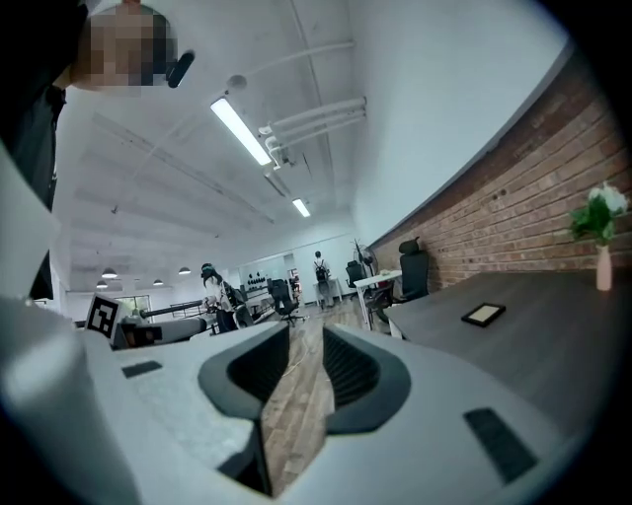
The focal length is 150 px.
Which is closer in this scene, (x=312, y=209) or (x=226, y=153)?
(x=226, y=153)

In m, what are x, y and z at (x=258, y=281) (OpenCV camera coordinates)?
(-1.692, 0.956, 4.854)

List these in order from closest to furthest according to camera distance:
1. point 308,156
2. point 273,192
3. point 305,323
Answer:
1. point 308,156
2. point 305,323
3. point 273,192

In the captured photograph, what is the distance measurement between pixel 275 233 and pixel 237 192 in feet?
6.78

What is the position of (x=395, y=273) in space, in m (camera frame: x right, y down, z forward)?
(1.327, 0.313, 2.087)

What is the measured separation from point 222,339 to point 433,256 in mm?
1896

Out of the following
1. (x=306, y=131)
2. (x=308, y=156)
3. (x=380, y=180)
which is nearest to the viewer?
(x=306, y=131)

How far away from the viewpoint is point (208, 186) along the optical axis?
8.967 ft

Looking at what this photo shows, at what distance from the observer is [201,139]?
1.70 meters

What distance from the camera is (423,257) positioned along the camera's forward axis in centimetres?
135.9

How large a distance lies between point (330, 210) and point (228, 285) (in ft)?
13.47

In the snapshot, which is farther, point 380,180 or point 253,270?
point 253,270

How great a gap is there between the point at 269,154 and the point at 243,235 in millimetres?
3886

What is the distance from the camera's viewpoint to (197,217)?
147.33 inches

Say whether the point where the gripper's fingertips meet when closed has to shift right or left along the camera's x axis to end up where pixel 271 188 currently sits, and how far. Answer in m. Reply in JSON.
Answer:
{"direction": "left", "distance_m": 0.939}

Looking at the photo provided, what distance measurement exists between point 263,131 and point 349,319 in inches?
137.59

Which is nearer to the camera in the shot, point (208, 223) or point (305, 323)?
point (305, 323)

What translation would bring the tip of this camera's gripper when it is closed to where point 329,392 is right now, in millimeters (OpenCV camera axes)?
(197, 1213, 958)

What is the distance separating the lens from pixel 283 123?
4.650ft

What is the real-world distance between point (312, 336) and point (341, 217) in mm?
3892

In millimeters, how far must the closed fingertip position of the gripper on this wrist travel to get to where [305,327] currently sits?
3279

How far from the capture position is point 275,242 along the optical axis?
203.29 inches

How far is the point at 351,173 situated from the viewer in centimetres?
320.3

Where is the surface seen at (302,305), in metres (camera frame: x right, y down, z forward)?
(-0.201, 1.780, 4.949)

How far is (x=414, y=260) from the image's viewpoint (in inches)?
59.38

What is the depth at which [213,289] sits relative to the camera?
206.3 cm

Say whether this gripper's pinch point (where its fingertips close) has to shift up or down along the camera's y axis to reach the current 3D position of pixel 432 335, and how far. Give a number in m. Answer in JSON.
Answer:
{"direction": "down", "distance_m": 0.252}
